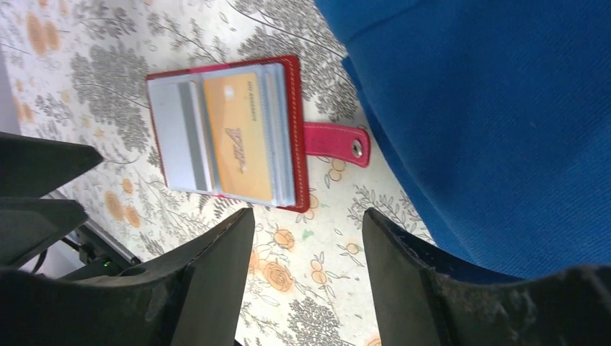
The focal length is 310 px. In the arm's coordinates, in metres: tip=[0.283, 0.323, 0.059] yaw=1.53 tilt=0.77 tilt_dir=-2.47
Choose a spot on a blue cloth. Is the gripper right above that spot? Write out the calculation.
Blue cloth: at (480, 75)
Where the gripper would land: (355, 182)
Gap right in the image ≈ 0.063 m
Gap up in the image ≈ 0.064 m
Image right, in the arm's axes = (cos(yaw), sin(yaw)) = (cos(1.53), sin(1.53)) = (0.041, 0.999)
Image up, in the arm's axes = (-sin(yaw), cos(yaw)) = (-0.999, 0.041)
Move = gap right * image right + gap up * image up = 0.063 * (0.041, 0.999) + 0.064 * (-0.999, 0.041) = (-0.061, 0.066) m
New position = tip + move = (0.283, 0.323) + (-0.061, 0.066) = (0.222, 0.389) m
Length of the move = sqrt((-0.061)^2 + 0.066^2) = 0.090 m
Lined up (within 0.02 m)? 0.090 >= 0.02, so no
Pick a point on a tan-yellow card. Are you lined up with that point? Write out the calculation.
Tan-yellow card: at (232, 91)
Where the gripper would land: (355, 182)
Gap right in the image ≈ -0.084 m
Gap up in the image ≈ 0.054 m
Image right, in the arm's axes = (cos(yaw), sin(yaw)) = (cos(1.53), sin(1.53)) = (0.041, 0.999)
Image up, in the arm's axes = (-sin(yaw), cos(yaw)) = (-0.999, 0.041)
Move = gap right * image right + gap up * image up = -0.084 * (0.041, 0.999) + 0.054 * (-0.999, 0.041) = (-0.057, -0.082) m
New position = tip + move = (0.283, 0.323) + (-0.057, -0.082) = (0.226, 0.241) m
Length of the move = sqrt((-0.057)^2 + (-0.082)^2) = 0.100 m
Lined up (within 0.02 m)? 0.100 >= 0.02, so no
